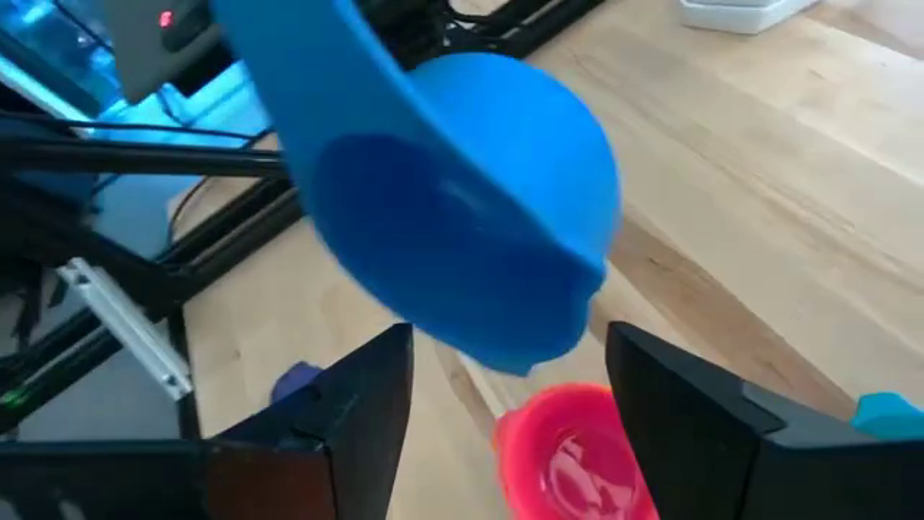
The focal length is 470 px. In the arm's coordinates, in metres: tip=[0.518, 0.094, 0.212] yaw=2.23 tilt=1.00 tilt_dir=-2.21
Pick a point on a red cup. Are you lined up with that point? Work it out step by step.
Red cup: pixel (572, 478)
Where the gripper would land if lowered vertically: (623, 472)
Error right in the picture: about -0.028 m
Error up in the picture: about -0.002 m
Picture right, in the arm's axes = (cos(yaw), sin(yaw)) = (cos(2.23), sin(2.23)) = (-0.612, 0.790)
Picture up, in the arm's axes = (-sin(yaw), cos(yaw)) = (-0.790, -0.612)
Move = error right * picture right + error up * picture up = -0.028 * (-0.612, 0.790) + (-0.002) * (-0.790, -0.612) = (0.019, -0.021) m
New position = tip + move = (0.518, 0.094) + (0.019, -0.021) = (0.537, 0.073) m
Distance to move = sqrt(0.019^2 + (-0.021)^2) = 0.028 m
Lined up (within 0.02 m)? 0.028 >= 0.02, so no
